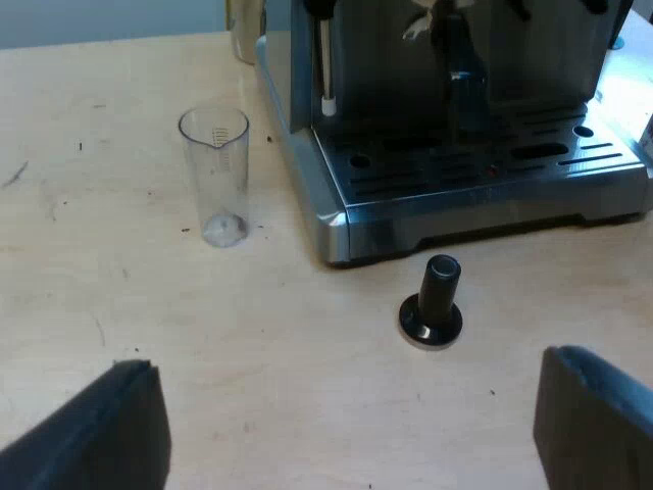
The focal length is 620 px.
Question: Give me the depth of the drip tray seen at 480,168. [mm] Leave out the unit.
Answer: 541

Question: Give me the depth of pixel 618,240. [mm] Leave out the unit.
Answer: 570

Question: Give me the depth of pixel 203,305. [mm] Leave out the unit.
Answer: 491

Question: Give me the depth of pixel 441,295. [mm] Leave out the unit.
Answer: 447

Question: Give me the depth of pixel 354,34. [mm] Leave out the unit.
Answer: 507

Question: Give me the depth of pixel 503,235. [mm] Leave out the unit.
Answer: 567

